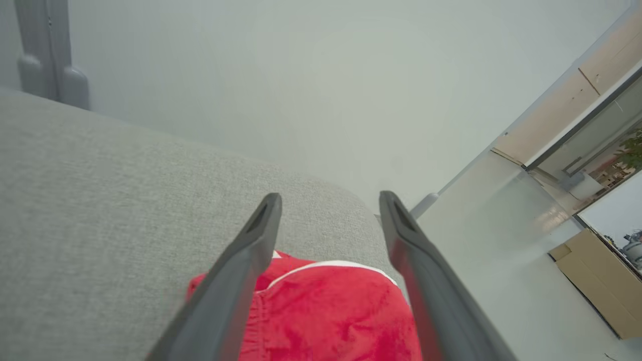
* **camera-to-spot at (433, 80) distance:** 587mm.
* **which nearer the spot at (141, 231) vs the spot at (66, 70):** The spot at (141, 231).
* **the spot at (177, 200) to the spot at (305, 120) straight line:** 437mm.
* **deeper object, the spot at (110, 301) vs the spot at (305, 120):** The spot at (305, 120).
